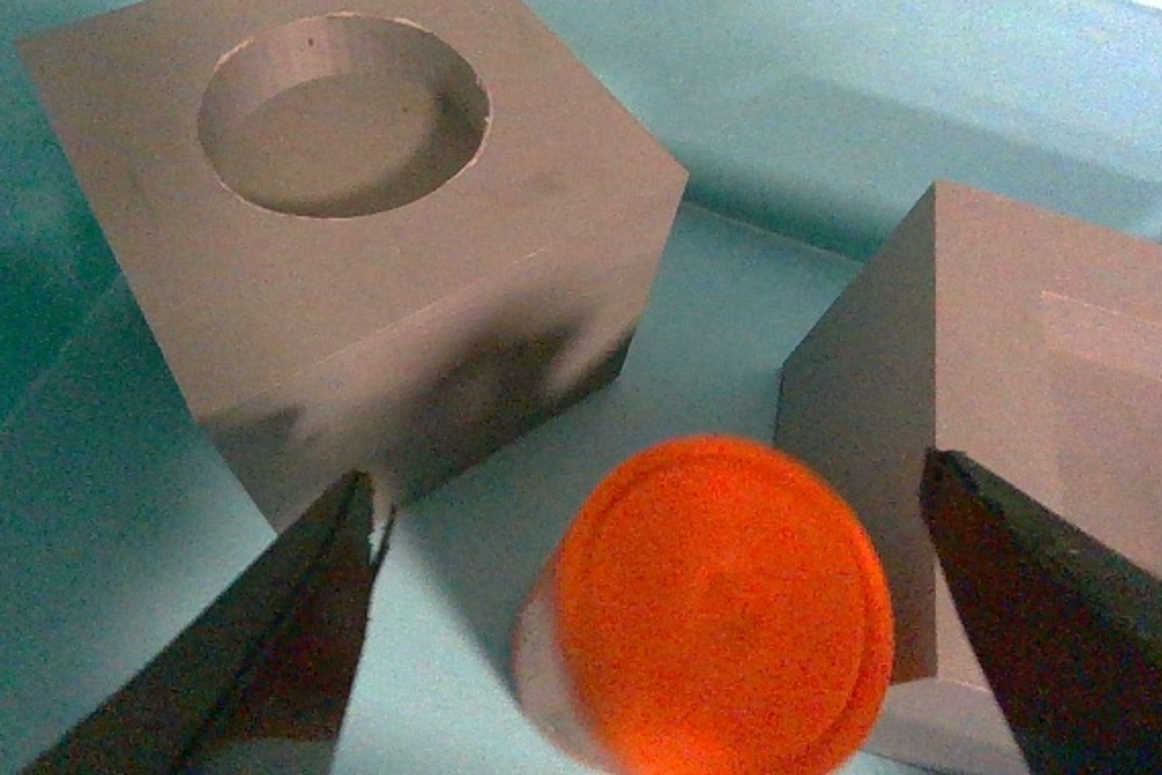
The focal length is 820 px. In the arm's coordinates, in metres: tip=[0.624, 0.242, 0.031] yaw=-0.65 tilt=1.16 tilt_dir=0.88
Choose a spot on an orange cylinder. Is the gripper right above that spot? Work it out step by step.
Orange cylinder: pixel (726, 600)
Where the gripper would land: (592, 521)
Offset right in the image ≈ 0.017 m
Offset up in the image ≈ -0.011 m
Image right, in the arm's axes = (cos(yaw), sin(yaw)) = (cos(-0.65), sin(-0.65)) = (0.796, -0.605)
Image up, in the arm's axes = (-sin(yaw), cos(yaw)) = (0.605, 0.796)
Move = offset right × image right + offset up × image up = 0.017 × (0.796, -0.605) + (-0.011) × (0.605, 0.796) = (0.007, -0.019) m
New position = tip + move = (0.624, 0.242) + (0.007, -0.019) = (0.631, 0.223) m
Length of the move = √(0.007² + (-0.019)²) = 0.02025 m
Lined up (within 0.02 m)? 0.02025 ≥ 0.02, so no
